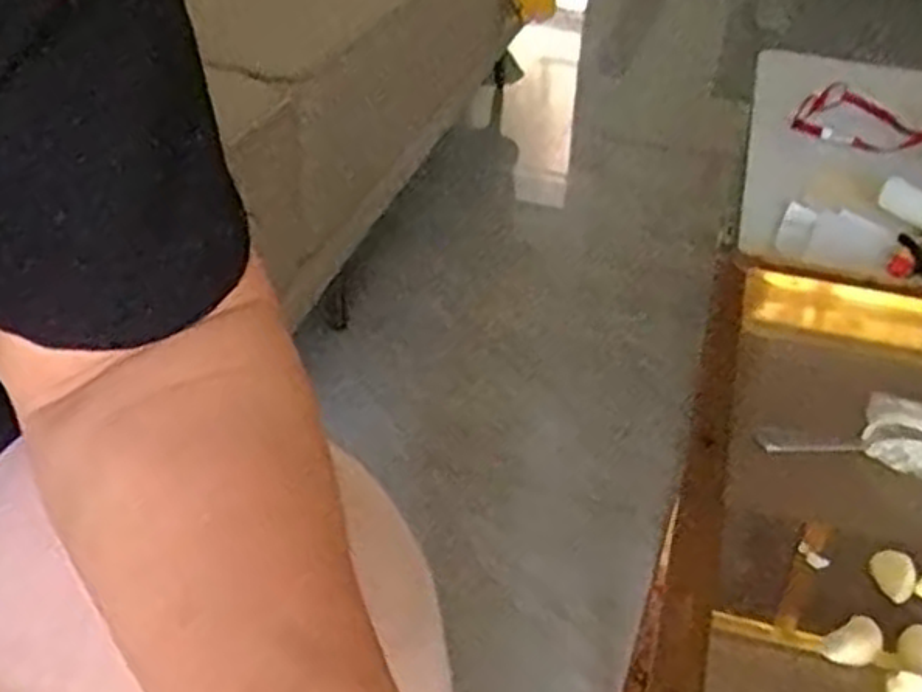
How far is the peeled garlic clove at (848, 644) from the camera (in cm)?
42.0
